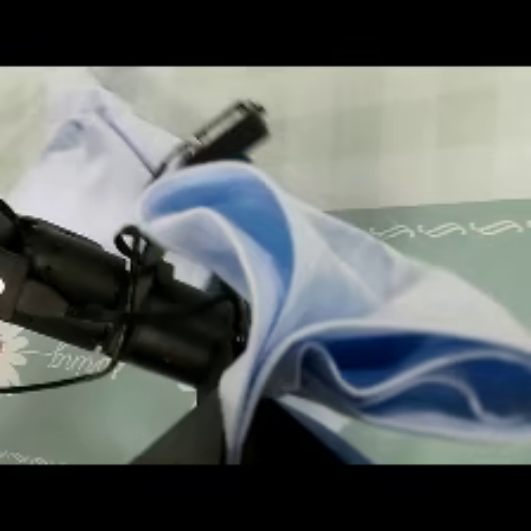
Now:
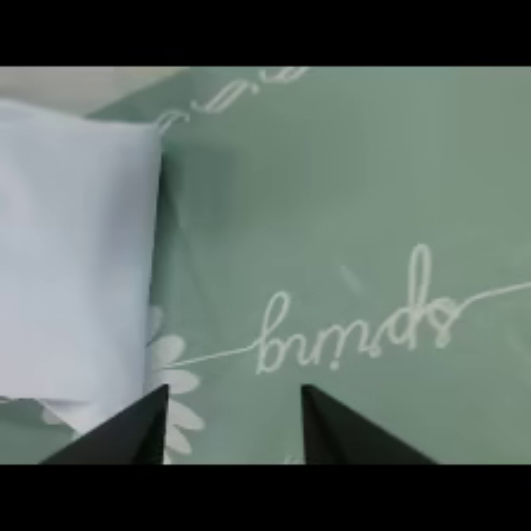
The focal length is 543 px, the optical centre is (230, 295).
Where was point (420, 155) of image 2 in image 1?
[487, 289]
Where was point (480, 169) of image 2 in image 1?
[519, 309]
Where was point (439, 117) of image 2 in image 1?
[505, 272]
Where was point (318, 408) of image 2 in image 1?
on the gripper
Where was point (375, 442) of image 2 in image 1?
on the gripper
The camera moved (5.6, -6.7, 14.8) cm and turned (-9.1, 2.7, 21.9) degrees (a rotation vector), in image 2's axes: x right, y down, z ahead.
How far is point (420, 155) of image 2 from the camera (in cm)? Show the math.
Same point in image 1: (487, 289)
Lens distortion: small
Without the rotation = (487, 289) rotated by (9.1, -2.7, -21.9) degrees = (426, 113)
Disparity in y = 113 − 155 = -42 px
Pixels from centre = 113 − 295 = -182 px
Depth = (focal length × move down − pixels from centre × move ahead) / disparity = (543 × (-6.7) − (-182) × 14.8) / (-42) = (-3638.1 − (-2693.6)) / (-42) = -944.5 / (-42) = 22.5 cm
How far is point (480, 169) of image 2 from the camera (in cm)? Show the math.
Same point in image 1: (519, 309)
Lens distortion: small
Without the rotation = (519, 309) rotated by (9.1, -2.7, -21.9) degrees = (462, 120)
Disparity in y = 120 − 169 = -49 px
Pixels from centre = 120 − 295 = -175 px
Depth = (focal length × move down − pixels from centre × move ahead) / disparity = (543 × (-6.7) − (-175) × 14.8) / (-49) = (-3638.1 − (-2590)) / (-49) = -1048.1 / (-49) = 21.4 cm
